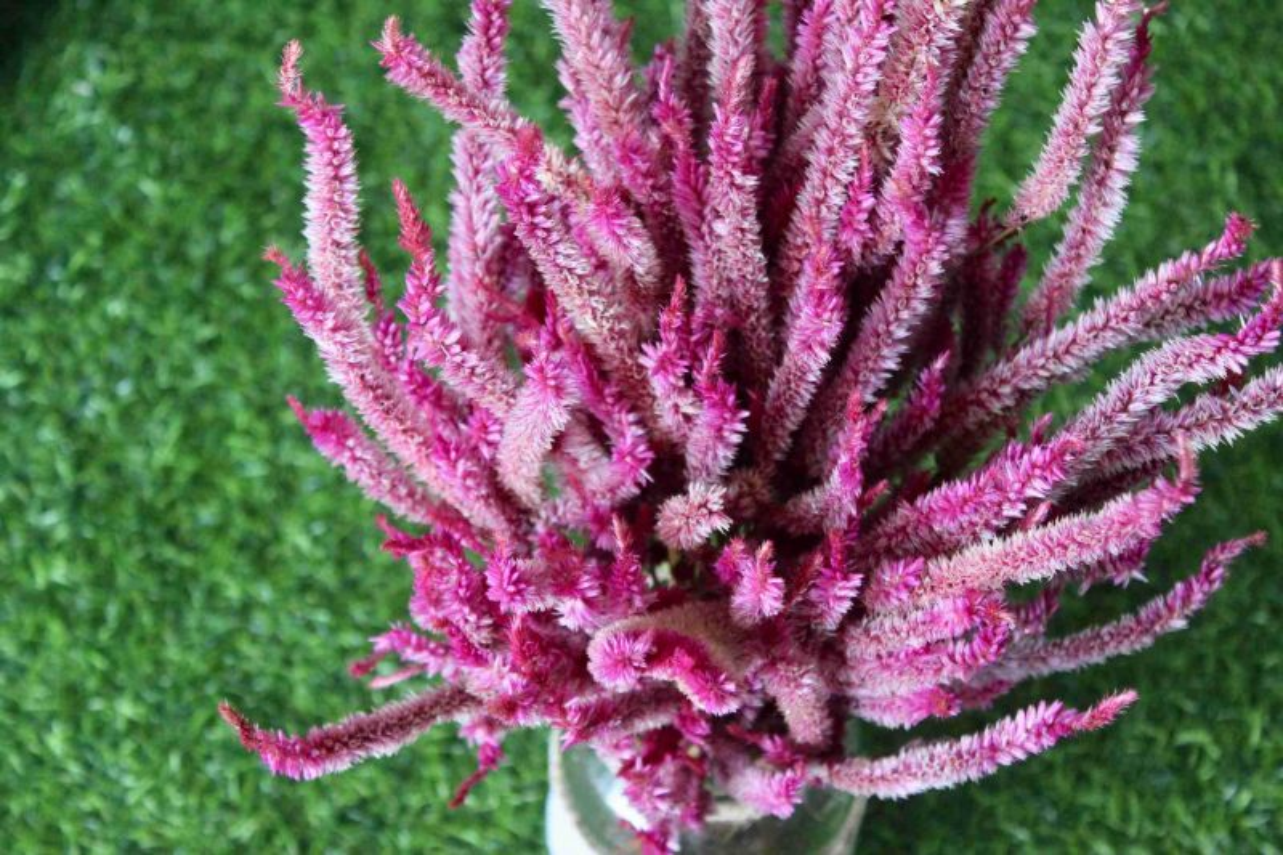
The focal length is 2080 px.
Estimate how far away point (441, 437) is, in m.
0.55
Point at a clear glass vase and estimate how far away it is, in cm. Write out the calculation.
Pixel: (722, 834)
Edges: (546, 806), (857, 834)
Span in pixels = √((857 - 546)² + (834 - 806)²) = 312 px
Real span ≈ 9.8 cm
Distance = focal length · real span / span in pixels = 2080 · 9.8 / 312 = 65.3 cm
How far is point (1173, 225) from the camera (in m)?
0.86
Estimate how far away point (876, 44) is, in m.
0.50
